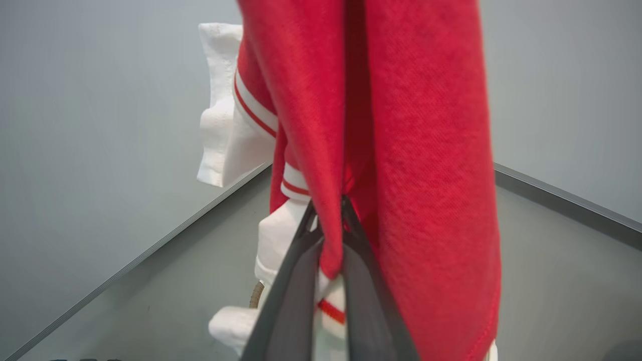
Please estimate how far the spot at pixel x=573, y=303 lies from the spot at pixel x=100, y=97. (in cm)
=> approx. 86.1 centimetres
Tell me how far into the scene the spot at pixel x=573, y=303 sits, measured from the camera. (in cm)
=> approx. 42.3 centimetres
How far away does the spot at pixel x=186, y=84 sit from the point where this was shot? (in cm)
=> approx. 43.1 centimetres
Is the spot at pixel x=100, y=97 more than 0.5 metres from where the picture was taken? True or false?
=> false
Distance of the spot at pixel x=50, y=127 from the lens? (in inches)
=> approx. 12.7 inches
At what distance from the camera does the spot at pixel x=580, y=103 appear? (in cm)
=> approx. 38.2 centimetres
